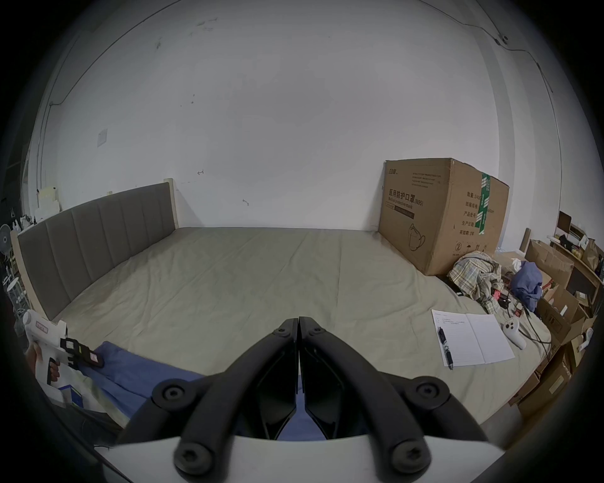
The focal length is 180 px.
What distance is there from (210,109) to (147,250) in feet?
3.27

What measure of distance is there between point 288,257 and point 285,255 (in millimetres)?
26

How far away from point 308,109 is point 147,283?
124.9 cm

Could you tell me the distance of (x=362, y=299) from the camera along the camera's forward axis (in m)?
0.52

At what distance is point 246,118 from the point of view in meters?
0.94

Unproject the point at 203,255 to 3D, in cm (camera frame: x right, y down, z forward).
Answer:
(-46.2, 6.2, 75.9)

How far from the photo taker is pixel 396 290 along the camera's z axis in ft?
1.84

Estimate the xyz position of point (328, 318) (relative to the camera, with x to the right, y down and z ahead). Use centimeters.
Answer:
(7.1, 20.4, 44.5)

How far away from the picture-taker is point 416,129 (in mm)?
918

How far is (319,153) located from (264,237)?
0.62 metres

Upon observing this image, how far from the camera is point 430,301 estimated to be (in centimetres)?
48.7

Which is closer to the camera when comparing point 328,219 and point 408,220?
point 408,220

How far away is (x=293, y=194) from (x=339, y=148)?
0.42 metres

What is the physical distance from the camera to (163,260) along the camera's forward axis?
680 mm

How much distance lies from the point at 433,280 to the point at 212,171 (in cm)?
141.3

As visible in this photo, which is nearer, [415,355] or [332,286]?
[415,355]

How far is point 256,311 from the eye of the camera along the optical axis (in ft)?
1.51

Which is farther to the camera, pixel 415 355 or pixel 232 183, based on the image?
pixel 232 183

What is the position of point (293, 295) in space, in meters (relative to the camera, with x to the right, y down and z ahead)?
(-0.026, 0.166, 0.535)

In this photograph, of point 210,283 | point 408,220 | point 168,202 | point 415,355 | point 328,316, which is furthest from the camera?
point 168,202

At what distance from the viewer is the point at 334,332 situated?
399mm

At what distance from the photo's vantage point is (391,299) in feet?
1.68

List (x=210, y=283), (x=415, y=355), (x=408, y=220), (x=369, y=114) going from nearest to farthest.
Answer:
(x=415, y=355)
(x=210, y=283)
(x=408, y=220)
(x=369, y=114)
